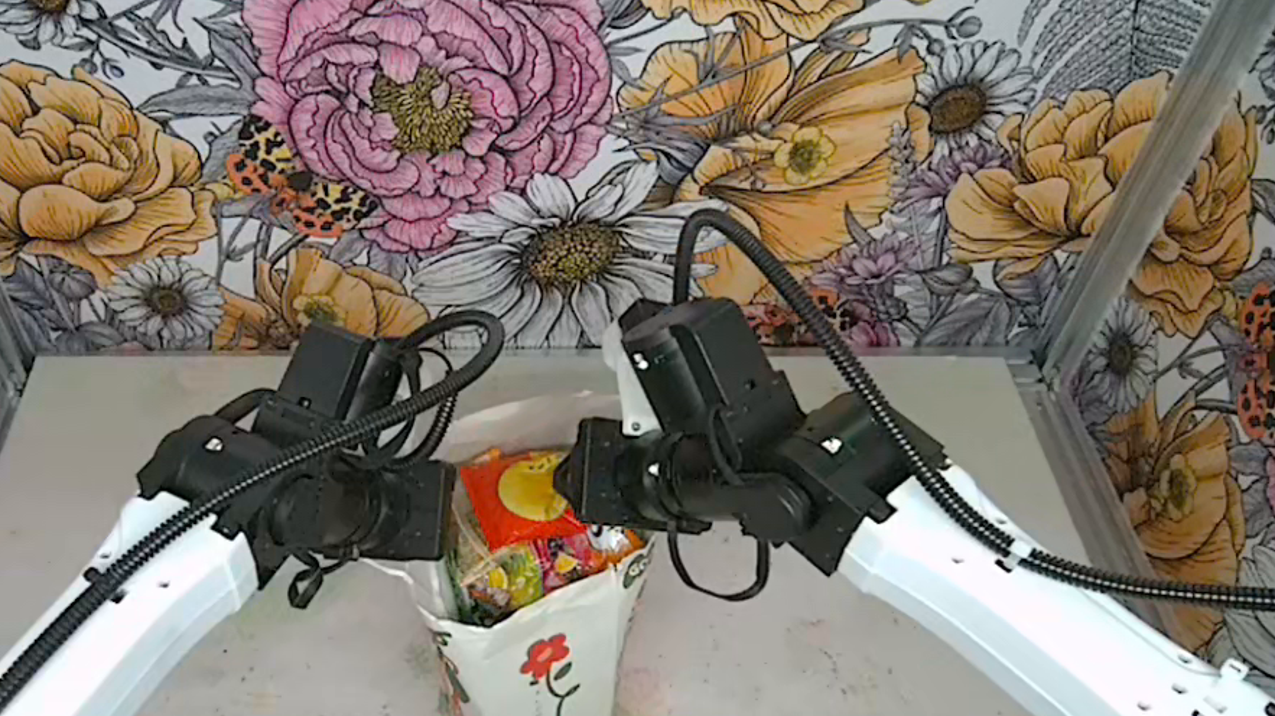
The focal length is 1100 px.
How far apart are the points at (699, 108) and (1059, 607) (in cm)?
68.3
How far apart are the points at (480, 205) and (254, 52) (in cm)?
25.9
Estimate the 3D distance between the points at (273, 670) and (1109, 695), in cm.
69.6
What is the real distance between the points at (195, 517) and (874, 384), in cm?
31.9
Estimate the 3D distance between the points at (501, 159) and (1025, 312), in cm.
63.5
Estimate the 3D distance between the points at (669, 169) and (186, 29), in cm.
46.9
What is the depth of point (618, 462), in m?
0.688
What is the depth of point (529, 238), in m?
1.145
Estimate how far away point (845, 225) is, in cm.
114.9
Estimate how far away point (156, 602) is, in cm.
49.6
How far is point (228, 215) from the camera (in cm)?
111.7
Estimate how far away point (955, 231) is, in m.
1.155
